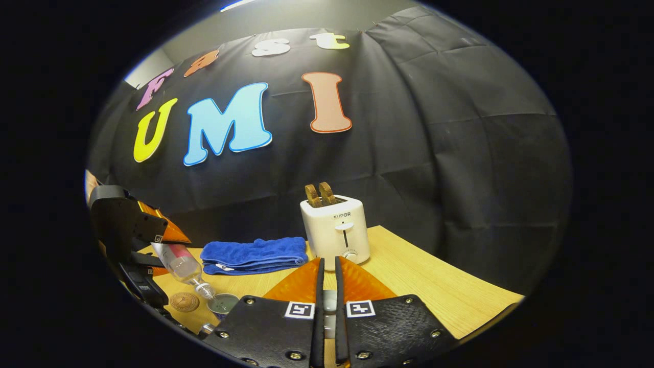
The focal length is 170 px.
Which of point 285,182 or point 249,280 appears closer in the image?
point 249,280

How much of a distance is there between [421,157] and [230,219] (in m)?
0.68

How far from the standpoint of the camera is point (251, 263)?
1.069ft

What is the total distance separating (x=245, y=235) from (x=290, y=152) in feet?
1.13

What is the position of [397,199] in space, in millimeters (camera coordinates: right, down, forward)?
(248, 45, 545)

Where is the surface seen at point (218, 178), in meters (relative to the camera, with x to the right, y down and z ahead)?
(-0.348, -0.036, 0.437)

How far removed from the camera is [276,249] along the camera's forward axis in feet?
1.32

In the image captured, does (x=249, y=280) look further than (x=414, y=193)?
No

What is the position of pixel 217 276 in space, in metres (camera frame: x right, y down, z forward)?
(-0.273, 0.248, 0.281)

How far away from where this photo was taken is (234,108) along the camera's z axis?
43.5cm

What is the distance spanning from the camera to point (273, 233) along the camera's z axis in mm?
497

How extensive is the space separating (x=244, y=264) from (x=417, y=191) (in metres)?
0.58

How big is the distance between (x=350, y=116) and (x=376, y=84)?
242 mm

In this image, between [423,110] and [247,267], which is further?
[423,110]

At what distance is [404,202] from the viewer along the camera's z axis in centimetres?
53.5

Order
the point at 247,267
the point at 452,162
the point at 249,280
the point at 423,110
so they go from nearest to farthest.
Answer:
the point at 249,280, the point at 247,267, the point at 452,162, the point at 423,110

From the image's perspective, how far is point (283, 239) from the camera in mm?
472

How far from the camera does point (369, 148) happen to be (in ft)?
1.83

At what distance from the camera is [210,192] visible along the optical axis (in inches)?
17.06

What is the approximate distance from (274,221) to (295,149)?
269 mm

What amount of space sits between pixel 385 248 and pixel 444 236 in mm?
277

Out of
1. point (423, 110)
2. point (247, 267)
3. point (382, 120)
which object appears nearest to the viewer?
point (247, 267)

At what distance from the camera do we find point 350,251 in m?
0.30
